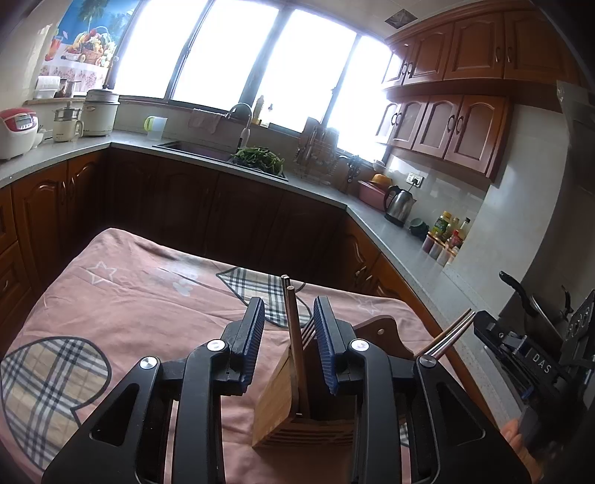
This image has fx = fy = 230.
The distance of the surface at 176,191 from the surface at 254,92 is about 1.06 m.
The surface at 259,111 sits 1.45 m from the camera.
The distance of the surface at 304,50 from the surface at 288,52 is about 0.14 m.
